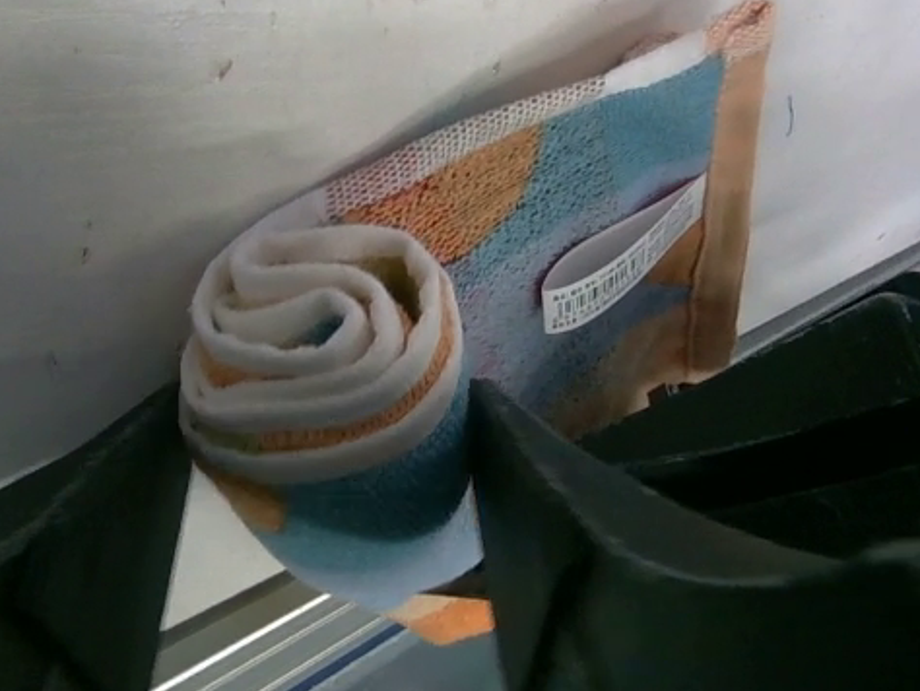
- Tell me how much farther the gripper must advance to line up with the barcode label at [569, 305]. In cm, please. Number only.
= 3.0
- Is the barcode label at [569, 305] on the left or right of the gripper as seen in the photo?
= right
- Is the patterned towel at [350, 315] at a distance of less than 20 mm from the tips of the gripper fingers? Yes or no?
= No.
